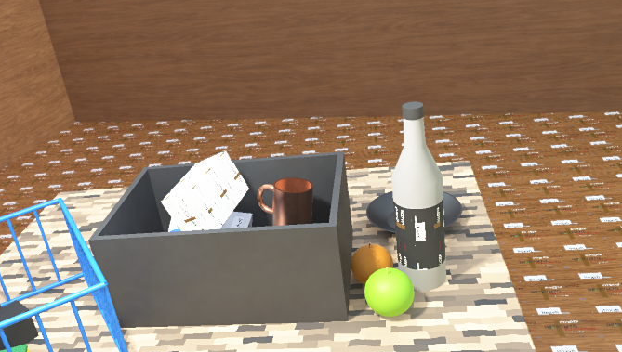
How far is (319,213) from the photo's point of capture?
116.4 centimetres

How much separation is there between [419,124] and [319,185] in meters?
0.286

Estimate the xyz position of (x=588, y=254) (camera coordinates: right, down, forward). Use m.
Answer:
(1.105, 0.316, 2.539)

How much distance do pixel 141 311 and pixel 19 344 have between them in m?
0.209

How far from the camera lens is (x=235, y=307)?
96.5cm

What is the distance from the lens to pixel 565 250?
101.79 inches

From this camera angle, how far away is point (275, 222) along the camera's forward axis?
41.48 inches

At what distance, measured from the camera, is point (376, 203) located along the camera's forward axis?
48.69 inches

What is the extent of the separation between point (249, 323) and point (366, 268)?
205mm

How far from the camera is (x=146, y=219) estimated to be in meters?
1.133

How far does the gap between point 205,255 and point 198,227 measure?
0.078 meters

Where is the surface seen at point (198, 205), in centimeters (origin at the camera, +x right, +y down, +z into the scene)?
(-17.6, 4.7, 96.8)

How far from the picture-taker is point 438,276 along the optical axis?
0.998 metres

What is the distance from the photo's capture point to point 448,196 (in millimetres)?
1224

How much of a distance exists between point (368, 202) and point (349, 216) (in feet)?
0.578

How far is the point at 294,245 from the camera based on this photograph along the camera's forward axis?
904 millimetres

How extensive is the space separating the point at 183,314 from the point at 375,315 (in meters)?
0.302

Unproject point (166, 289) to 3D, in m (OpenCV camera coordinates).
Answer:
(-0.225, 0.177, 0.962)
